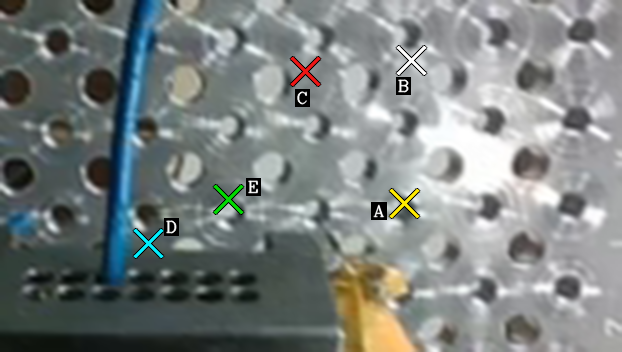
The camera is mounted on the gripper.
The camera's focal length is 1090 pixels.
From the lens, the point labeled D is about 10 in away.
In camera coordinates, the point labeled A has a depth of 11 in.
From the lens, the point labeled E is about 10 in away.
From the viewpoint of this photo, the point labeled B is 10 in away.
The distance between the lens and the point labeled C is 10 in.
